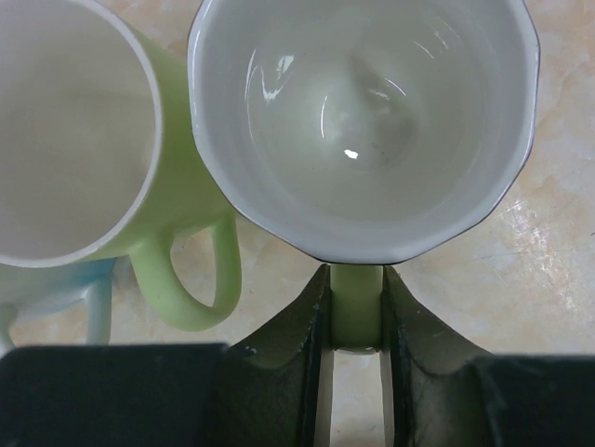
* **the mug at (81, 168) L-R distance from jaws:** Left: 4.6 in
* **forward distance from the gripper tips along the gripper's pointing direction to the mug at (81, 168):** 1.8 in
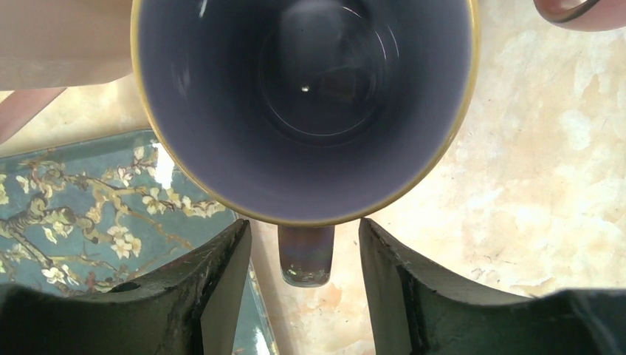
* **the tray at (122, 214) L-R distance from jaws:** Left: 5.1 in
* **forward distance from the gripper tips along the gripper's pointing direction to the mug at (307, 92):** 2.9 in
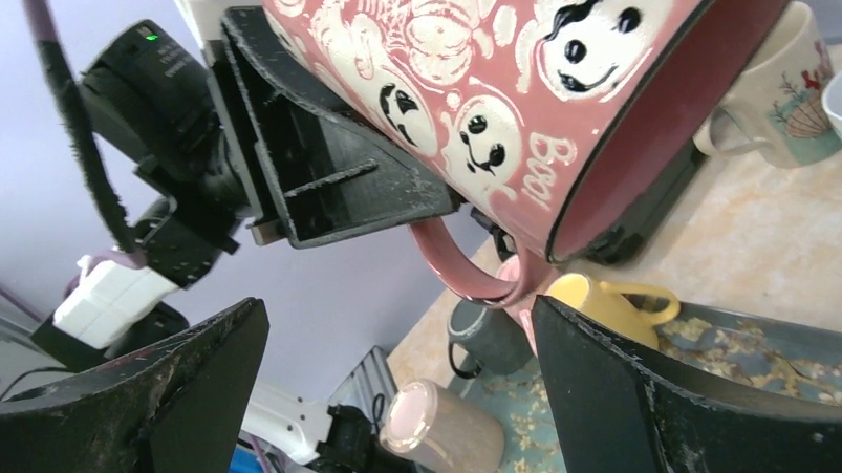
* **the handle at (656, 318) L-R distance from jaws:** Right: 9.9 in
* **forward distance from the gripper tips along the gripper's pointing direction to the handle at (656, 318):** 6.1 in
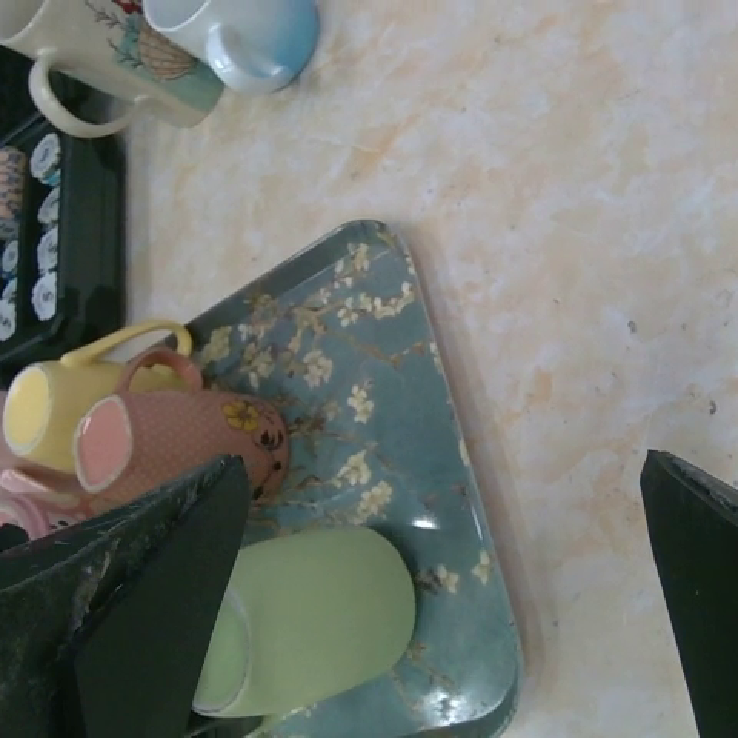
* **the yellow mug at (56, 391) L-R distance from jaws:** Left: 9.4 in
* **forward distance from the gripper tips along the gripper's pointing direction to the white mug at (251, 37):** 15.1 in
